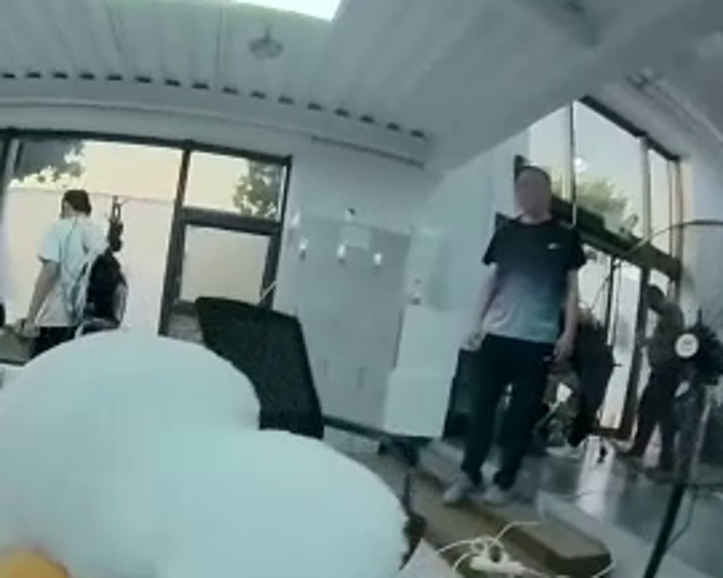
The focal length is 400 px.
> Quick one: depth of pixel [12, 362], in feet? Answer in JSON.
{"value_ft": 8.9}
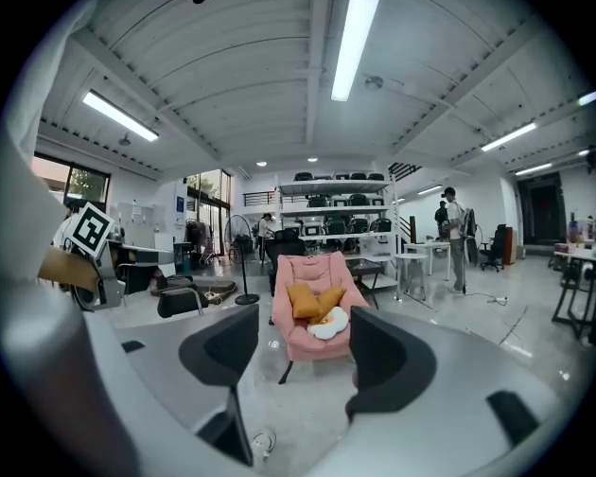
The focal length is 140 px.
> Quick one: depth of the orange pillows at [304, 300], in feet? Answer in JSON.
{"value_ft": 3.1}
